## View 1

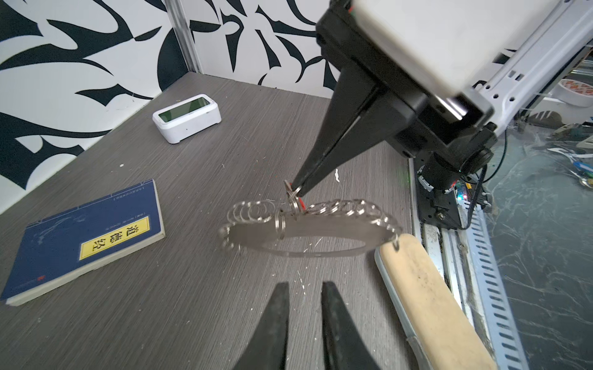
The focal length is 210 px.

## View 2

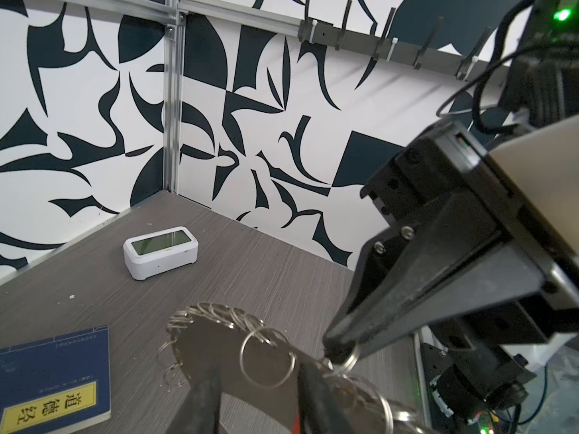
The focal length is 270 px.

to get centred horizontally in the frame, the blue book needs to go right.
